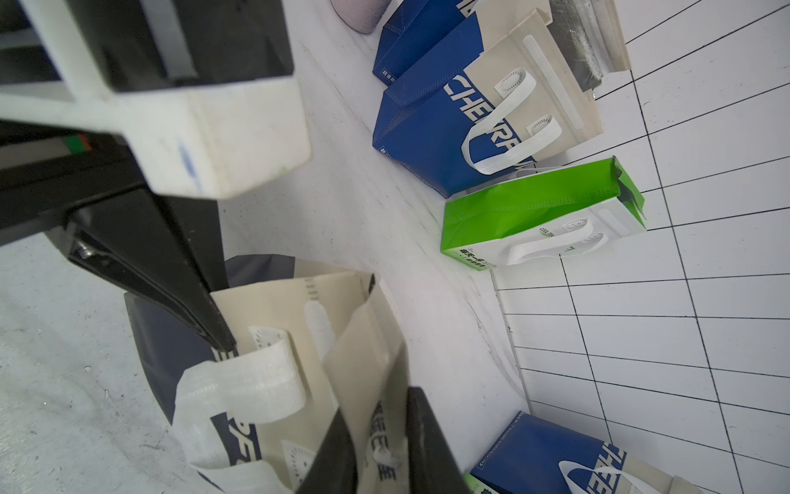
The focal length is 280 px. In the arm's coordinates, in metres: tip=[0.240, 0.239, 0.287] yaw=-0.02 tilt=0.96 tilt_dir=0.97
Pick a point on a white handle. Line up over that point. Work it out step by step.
White handle: pixel (243, 384)
Going straight down, the gripper lands at: (385, 404)
Gap right in the image ≈ -0.031 m
Gap up in the image ≈ -0.001 m
Image right, in the arm's axes = (cos(yaw), sin(yaw)) = (cos(-0.02), sin(-0.02)) = (1.000, -0.020)
Image up, in the arm's axes = (-sin(yaw), cos(yaw)) = (0.020, 1.000)
Move = gap right × image right + gap up × image up = -0.031 × (1.000, -0.020) + (-0.001) × (0.020, 1.000) = (-0.031, 0.000) m
Target = tip + move = (0.240, 0.239) + (-0.031, 0.000) = (0.209, 0.239) m
Length of the move = √((-0.031)² + 0.000²) = 0.031 m
Lined up before the move (within 0.02 m)? 0.031 ≥ 0.02, so no
